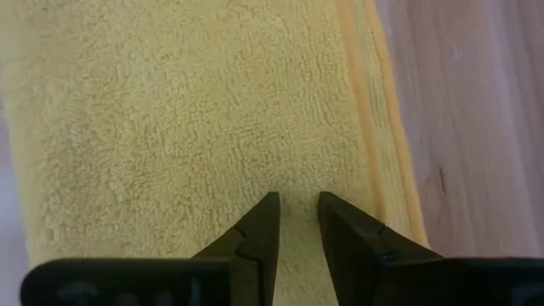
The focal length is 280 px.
the point at (280, 290) z distance from camera: 11 centimetres.
the point at (500, 225) depth: 11 centimetres.
the point at (307, 134) to the point at (56, 31) dist: 11 centimetres.
the point at (528, 212) camera distance: 11 centimetres.
distance between the point at (293, 70) and the point at (528, 212): 11 centimetres.
